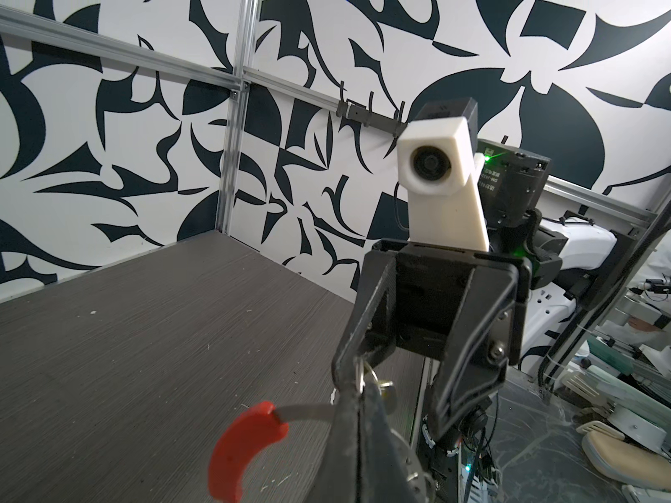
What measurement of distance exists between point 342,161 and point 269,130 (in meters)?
0.24

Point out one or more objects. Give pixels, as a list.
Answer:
- red sleeve [244, 449]

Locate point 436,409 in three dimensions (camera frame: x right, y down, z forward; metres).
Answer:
(0.039, 0.056, 0.106)

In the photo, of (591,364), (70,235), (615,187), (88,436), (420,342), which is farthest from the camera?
(591,364)

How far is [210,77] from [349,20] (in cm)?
36.3

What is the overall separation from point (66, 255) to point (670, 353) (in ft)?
5.69

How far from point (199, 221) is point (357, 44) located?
63.9 cm

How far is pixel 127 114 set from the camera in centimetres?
60.5

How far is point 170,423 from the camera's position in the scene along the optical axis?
428 millimetres

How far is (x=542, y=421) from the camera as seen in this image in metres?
0.59

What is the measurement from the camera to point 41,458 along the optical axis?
36.7cm

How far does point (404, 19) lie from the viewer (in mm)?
605

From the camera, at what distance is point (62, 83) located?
50.1 centimetres

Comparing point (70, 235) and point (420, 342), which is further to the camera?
point (70, 235)

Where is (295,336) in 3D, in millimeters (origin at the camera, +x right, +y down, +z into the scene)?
(-84, 172, 631)

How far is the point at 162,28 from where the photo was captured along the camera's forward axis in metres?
0.59

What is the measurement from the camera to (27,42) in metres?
0.45

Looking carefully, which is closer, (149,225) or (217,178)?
(149,225)
